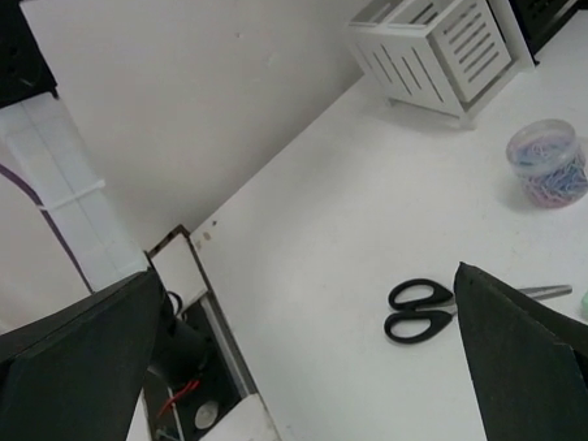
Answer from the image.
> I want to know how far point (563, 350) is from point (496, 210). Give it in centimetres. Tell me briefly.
Best guess: 41.9 cm.
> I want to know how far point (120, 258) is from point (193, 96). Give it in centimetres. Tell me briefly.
Best guess: 37.8 cm.
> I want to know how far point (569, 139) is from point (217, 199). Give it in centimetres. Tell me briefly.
Best guess: 58.9 cm.
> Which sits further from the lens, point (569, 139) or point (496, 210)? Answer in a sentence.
It would be point (496, 210).
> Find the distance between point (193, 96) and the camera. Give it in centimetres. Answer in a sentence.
I'd estimate 79.8 cm.
